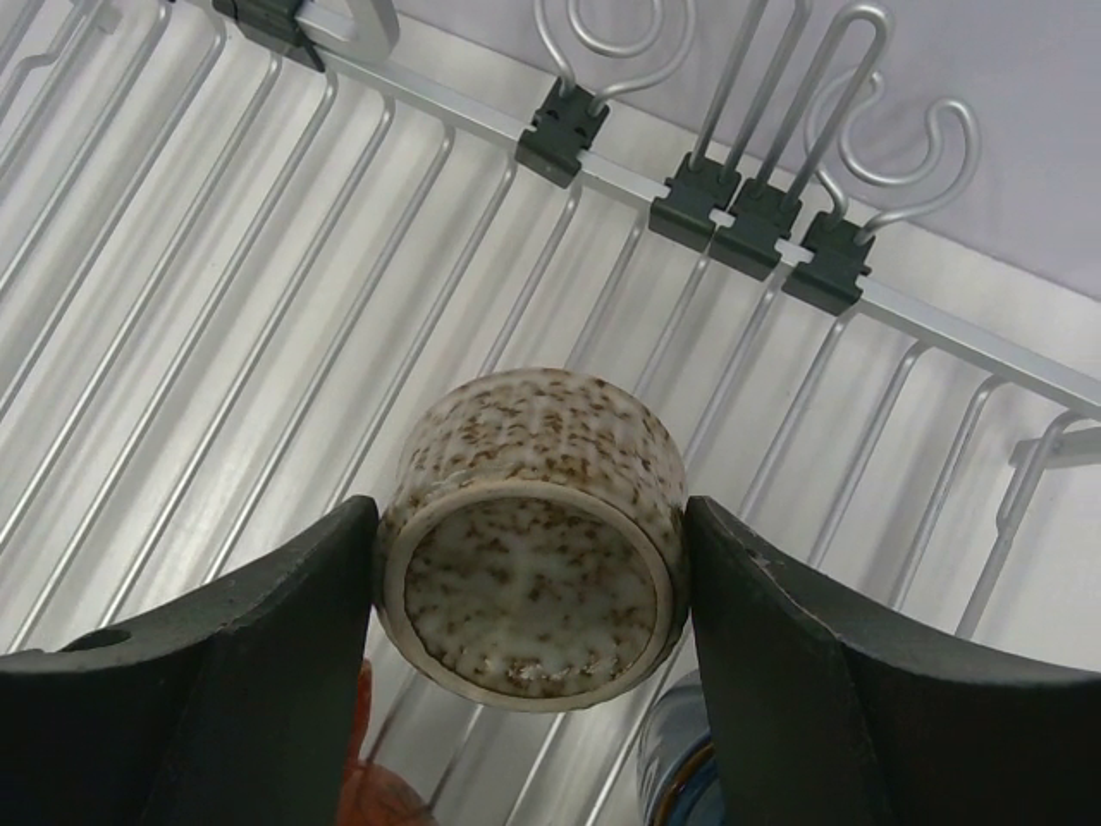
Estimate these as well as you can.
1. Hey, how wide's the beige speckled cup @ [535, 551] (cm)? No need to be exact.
Something like 6cm.
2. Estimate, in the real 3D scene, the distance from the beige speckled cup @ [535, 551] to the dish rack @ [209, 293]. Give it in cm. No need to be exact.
The distance is about 20cm.
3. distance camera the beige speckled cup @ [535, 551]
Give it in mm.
Looks like 136mm.
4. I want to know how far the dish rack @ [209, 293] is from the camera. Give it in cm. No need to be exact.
27cm or so.
